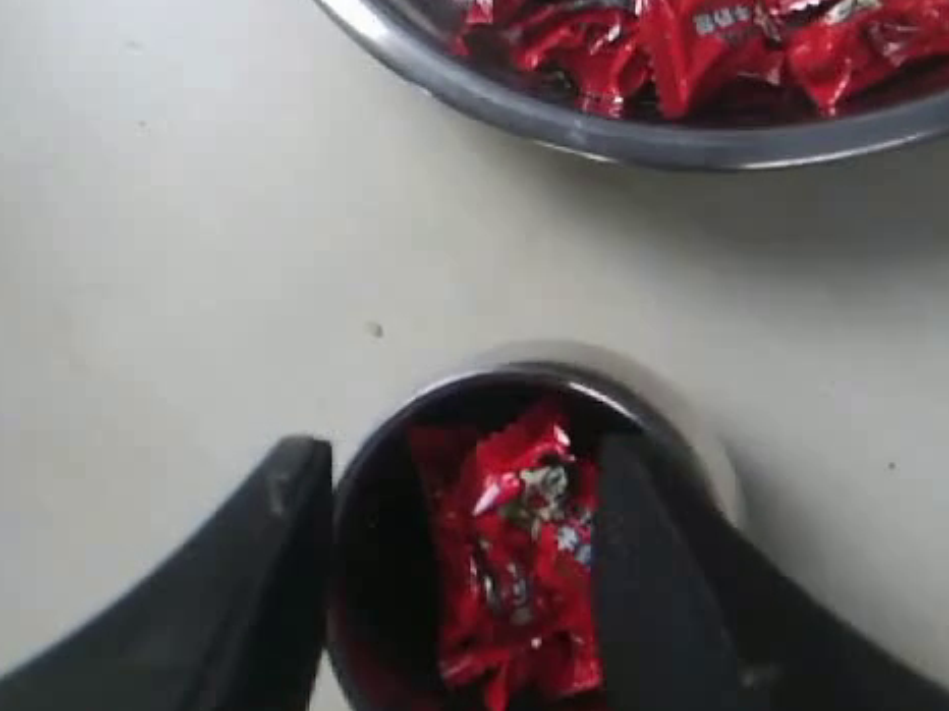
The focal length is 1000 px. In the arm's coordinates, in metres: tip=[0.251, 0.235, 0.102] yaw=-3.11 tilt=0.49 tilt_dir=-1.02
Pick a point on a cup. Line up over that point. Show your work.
Cup: at (538, 371)
Spot straight below the gripper: (535, 454)
Offset right in the picture ≈ 0.001 m
Offset up in the picture ≈ 0.014 m
Picture right, in the arm's axes = (cos(yaw), sin(yaw)) = (cos(-3.11), sin(-3.11)) = (-1.000, -0.032)
Picture up, in the arm's axes = (-sin(yaw), cos(yaw)) = (0.032, -1.000)
Move = offset right · picture right + offset up · picture up = 0.001 · (-1.000, -0.032) + 0.014 · (0.032, -1.000) = (-0.001, -0.014) m
Target = tip + move = (0.251, 0.235) + (-0.001, -0.014) = (0.250, 0.221) m
Length of the move = √((-0.001)² + (-0.014)²) = 0.014 m
Lined up before the move (within 0.02 m)? 0.014 < 0.02, so yes
